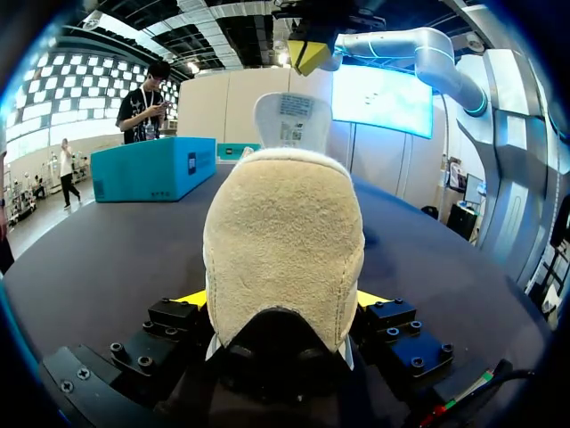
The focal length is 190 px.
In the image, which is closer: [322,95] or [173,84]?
[322,95]

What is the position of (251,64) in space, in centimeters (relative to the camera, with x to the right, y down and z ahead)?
(-98.4, -478.8, 436.7)

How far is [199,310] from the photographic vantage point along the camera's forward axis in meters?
0.079

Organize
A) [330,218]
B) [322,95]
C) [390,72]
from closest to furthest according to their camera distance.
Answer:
[330,218]
[390,72]
[322,95]

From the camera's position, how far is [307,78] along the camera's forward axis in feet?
5.768

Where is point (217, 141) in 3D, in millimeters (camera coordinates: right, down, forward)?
(-859, -1011, 2225)

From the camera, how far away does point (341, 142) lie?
202.1 centimetres

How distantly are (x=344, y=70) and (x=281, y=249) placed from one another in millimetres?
2097

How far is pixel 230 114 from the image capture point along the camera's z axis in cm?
206.1

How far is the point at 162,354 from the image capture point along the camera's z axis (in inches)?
1.72

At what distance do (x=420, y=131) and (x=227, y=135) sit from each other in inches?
87.33

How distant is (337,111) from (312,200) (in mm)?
1936

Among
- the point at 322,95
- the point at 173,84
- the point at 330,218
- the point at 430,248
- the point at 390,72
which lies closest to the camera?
the point at 330,218

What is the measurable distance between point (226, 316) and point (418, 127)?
2006 mm

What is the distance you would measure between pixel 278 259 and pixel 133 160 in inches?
17.34

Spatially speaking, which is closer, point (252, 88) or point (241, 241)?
point (241, 241)

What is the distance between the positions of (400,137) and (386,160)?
382mm

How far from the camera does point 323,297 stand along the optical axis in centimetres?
6.5

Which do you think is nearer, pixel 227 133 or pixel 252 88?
pixel 252 88

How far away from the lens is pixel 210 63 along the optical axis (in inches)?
160.88

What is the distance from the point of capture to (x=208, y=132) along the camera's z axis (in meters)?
2.190

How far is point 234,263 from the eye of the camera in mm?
66

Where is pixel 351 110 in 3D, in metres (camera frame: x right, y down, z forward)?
(0.665, -1.057, 1.536)
